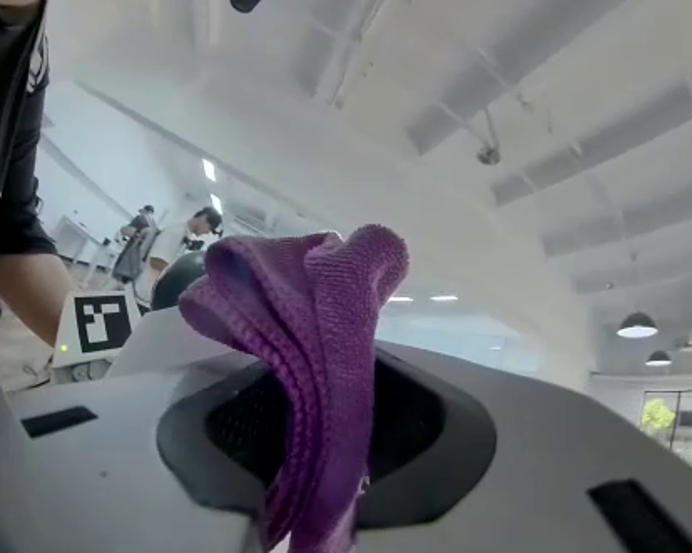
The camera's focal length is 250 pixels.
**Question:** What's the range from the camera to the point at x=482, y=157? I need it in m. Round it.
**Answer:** roughly 1.9 meters

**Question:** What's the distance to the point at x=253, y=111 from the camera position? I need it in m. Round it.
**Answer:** roughly 2.2 meters

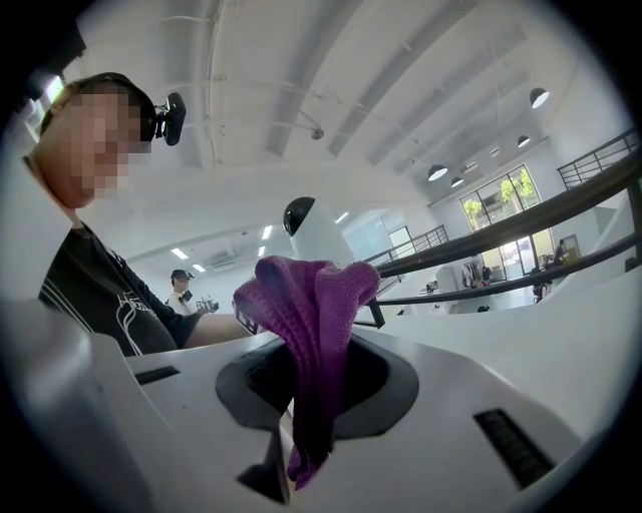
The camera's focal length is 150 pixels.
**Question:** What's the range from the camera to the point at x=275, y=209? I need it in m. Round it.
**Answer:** roughly 2.6 meters

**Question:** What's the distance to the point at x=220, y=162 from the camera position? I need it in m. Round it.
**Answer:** roughly 2.2 meters

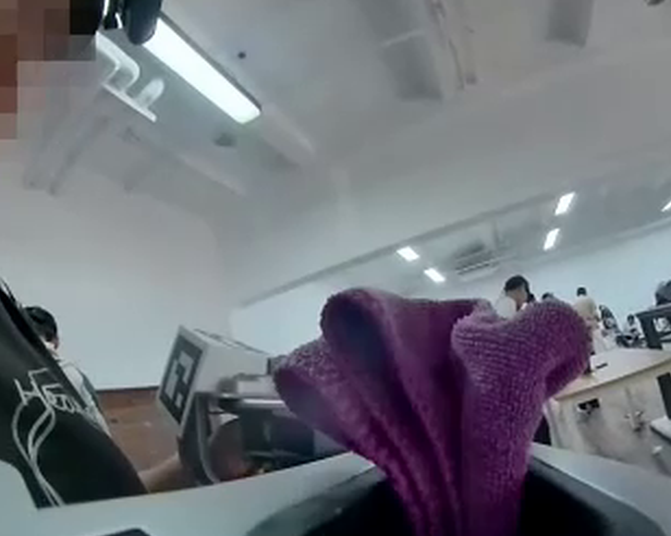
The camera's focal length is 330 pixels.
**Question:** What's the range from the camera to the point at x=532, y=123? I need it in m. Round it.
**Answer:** roughly 2.5 meters

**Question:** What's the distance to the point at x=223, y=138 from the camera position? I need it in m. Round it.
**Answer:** roughly 2.5 meters

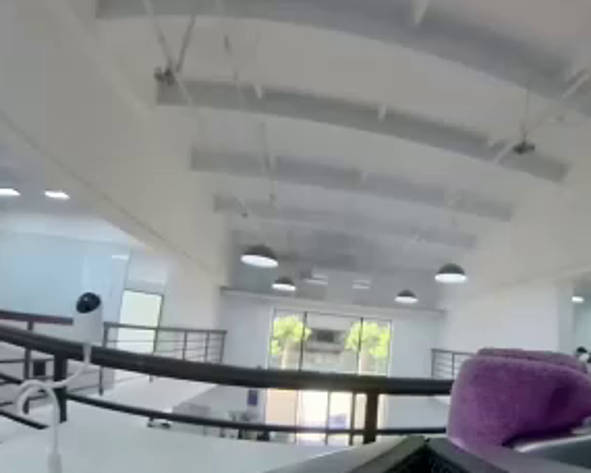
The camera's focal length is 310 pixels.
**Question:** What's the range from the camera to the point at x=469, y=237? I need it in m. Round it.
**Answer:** roughly 6.2 meters

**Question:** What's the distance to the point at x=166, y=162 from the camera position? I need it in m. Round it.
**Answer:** roughly 5.2 meters

